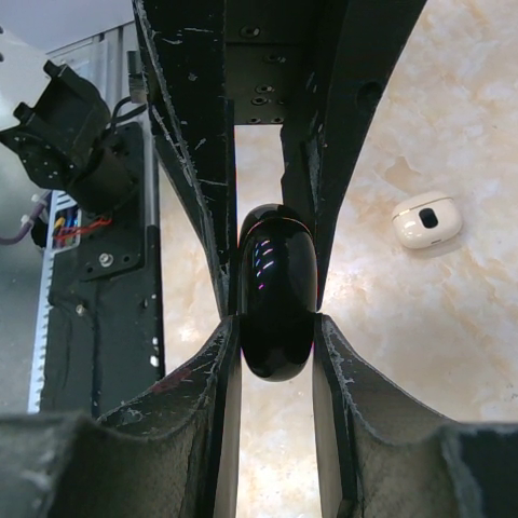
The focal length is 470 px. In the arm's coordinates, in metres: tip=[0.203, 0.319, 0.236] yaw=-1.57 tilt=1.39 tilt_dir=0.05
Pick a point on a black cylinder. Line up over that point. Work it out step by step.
Black cylinder: pixel (278, 283)
Where the gripper would land: (281, 326)
Gap right in the picture ~ 0.005 m
Gap up in the picture ~ 0.004 m
Picture right, in the arm's axes = (cos(yaw), sin(yaw)) = (cos(-1.57), sin(-1.57)) = (0.001, -1.000)
Picture up, in the arm's axes = (-sin(yaw), cos(yaw)) = (1.000, 0.001)
Move = gap right * picture right + gap up * picture up = 0.005 * (0.001, -1.000) + 0.004 * (1.000, 0.001) = (0.004, -0.005) m
Goal = tip + move = (0.203, 0.319) + (0.004, -0.005) = (0.207, 0.314) m
Length of the move = sqrt(0.004**2 + (-0.005)**2) = 0.006 m
Lined up already (within 0.02 m)? 0.006 < 0.02, so yes
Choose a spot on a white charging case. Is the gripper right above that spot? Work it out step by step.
White charging case: pixel (425, 215)
Where the gripper would land: (281, 326)
Gap right in the picture ~ 0.071 m
Gap up in the picture ~ 0.164 m
Picture right, in the arm's axes = (cos(yaw), sin(yaw)) = (cos(-1.57), sin(-1.57)) = (0.001, -1.000)
Picture up, in the arm's axes = (-sin(yaw), cos(yaw)) = (1.000, 0.001)
Move = gap right * picture right + gap up * picture up = 0.071 * (0.001, -1.000) + 0.164 * (1.000, 0.001) = (0.164, -0.071) m
Goal = tip + move = (0.203, 0.319) + (0.164, -0.071) = (0.367, 0.248) m
Length of the move = sqrt(0.164**2 + (-0.071)**2) = 0.179 m
Lined up (within 0.02 m)? 0.179 >= 0.02, so no
